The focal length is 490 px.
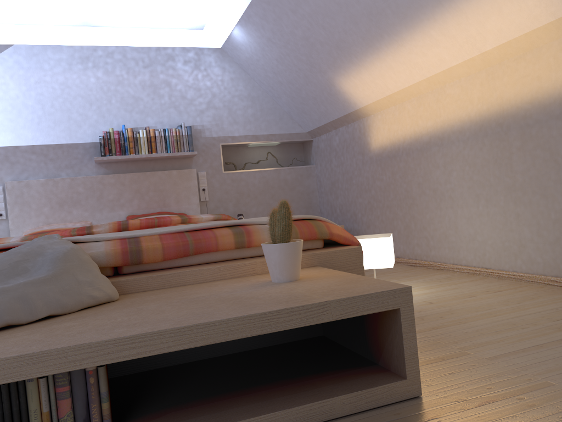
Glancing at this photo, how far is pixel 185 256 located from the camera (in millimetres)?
1862

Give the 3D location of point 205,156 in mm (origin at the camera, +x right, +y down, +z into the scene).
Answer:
(-753, -545, 4857)

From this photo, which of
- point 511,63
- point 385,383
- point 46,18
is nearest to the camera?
point 385,383

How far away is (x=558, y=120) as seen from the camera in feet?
7.97

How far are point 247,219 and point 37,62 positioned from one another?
10.2 feet

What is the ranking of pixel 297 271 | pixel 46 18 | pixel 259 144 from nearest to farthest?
pixel 297 271 → pixel 46 18 → pixel 259 144

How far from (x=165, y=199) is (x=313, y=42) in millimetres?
1985

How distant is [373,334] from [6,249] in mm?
1384

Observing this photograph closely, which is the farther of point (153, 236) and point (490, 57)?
point (490, 57)

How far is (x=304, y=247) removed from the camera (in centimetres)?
207

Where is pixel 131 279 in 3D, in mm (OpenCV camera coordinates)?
(-523, 239, 1703)

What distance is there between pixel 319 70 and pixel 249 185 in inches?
57.5

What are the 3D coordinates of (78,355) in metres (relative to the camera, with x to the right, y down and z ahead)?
(-0.44, 0.31, 1.05)

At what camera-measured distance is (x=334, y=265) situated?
1.97 metres

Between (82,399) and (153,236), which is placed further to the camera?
(153,236)

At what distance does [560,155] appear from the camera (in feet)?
8.02

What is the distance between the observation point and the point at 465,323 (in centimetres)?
201

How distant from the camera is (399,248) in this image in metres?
3.88

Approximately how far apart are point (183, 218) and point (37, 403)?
2.61m

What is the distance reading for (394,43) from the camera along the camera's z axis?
10.5 ft

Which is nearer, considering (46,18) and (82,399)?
(82,399)

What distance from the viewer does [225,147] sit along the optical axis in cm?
523

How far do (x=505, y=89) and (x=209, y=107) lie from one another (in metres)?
2.94
